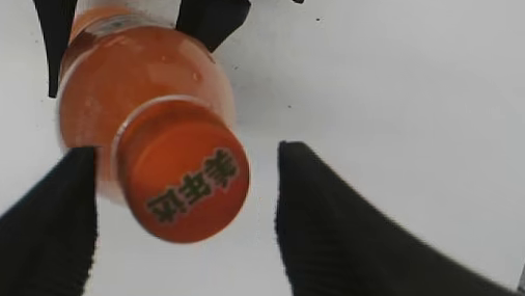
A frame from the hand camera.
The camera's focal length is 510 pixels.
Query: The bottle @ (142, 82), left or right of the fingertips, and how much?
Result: 1.2 centimetres to the left.
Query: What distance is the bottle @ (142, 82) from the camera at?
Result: 13.8 centimetres.
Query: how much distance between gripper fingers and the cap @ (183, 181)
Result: 1.0 centimetres.
